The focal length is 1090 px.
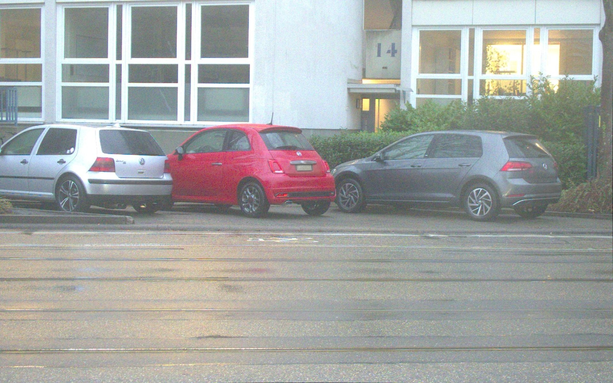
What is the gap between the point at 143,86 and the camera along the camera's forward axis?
26.2 meters

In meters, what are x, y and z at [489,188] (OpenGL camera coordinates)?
(2.93, -0.01, -17.30)

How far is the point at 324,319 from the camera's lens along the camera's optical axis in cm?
836

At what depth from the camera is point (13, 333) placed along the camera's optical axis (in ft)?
25.4

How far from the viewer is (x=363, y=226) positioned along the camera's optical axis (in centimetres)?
1655

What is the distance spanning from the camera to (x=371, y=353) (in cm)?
717

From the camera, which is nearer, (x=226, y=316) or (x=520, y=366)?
(x=520, y=366)

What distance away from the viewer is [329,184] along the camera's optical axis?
57.5 feet

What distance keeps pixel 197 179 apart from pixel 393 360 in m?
11.6

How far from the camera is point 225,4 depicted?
83.3 ft

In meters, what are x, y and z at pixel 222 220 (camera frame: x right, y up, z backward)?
(-1.26, -0.50, -16.90)

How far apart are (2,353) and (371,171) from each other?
1245 cm

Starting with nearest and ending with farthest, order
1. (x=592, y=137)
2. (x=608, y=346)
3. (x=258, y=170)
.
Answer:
1. (x=608, y=346)
2. (x=258, y=170)
3. (x=592, y=137)

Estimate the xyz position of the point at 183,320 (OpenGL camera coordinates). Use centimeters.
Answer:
(-93, -101, -836)

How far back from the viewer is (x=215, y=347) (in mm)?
7180

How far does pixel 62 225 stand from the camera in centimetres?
1523

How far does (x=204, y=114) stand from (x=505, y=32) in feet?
30.8

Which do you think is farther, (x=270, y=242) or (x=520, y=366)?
(x=270, y=242)

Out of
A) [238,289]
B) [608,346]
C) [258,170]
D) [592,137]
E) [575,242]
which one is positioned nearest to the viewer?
[608,346]

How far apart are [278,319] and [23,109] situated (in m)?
18.8

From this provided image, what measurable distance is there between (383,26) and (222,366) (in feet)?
100

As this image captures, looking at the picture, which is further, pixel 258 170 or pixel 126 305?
pixel 258 170

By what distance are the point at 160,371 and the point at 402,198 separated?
1197 cm
